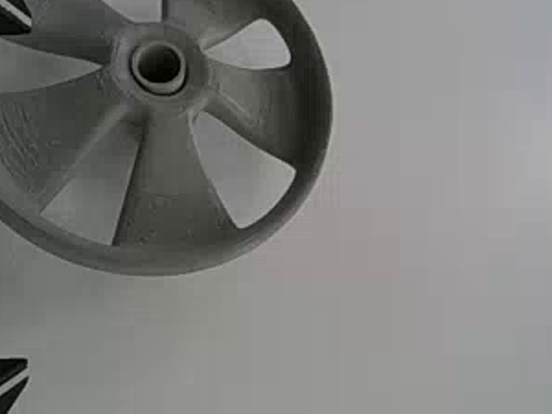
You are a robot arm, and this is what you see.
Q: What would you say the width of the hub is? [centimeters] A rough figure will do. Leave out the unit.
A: 4
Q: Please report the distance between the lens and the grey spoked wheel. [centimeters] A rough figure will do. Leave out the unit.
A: 26
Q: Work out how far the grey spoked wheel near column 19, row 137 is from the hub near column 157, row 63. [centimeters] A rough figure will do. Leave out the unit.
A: 11
